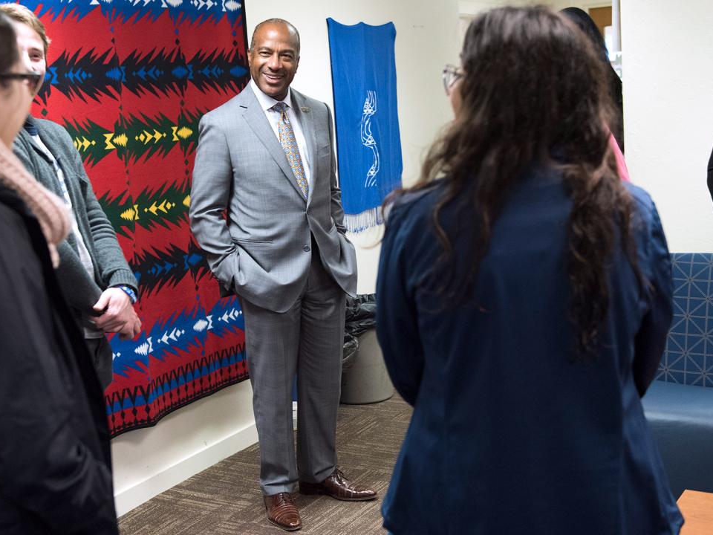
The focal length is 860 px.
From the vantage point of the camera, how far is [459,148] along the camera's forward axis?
4.18ft

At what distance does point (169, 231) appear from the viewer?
334cm

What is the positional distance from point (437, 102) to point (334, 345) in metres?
3.07

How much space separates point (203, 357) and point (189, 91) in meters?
1.08

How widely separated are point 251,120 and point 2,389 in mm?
2071

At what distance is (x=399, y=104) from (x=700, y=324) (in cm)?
278

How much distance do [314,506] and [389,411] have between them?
116 centimetres

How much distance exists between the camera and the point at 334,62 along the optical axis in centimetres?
447

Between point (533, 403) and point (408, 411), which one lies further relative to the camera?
point (408, 411)

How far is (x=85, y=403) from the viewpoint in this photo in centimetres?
125

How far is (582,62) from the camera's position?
127 centimetres

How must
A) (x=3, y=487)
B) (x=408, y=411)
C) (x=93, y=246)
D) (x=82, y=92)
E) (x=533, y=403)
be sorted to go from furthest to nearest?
1. (x=408, y=411)
2. (x=82, y=92)
3. (x=93, y=246)
4. (x=533, y=403)
5. (x=3, y=487)

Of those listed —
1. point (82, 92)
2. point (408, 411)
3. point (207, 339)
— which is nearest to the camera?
point (82, 92)

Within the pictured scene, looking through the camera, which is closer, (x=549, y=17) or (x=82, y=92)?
(x=549, y=17)

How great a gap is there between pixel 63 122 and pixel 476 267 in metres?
2.04

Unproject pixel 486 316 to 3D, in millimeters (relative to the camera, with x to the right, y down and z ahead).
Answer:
(193, 72, 1280)

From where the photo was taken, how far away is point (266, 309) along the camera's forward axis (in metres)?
3.03

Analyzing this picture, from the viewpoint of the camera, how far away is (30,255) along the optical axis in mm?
1149

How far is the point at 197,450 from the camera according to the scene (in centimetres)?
357

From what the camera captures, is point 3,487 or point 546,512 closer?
point 3,487

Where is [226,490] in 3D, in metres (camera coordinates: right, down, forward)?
(-0.51, 0.87, 3.36)

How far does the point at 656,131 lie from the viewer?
12.2 ft

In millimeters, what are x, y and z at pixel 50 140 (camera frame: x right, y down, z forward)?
(-805, -333, 2238)
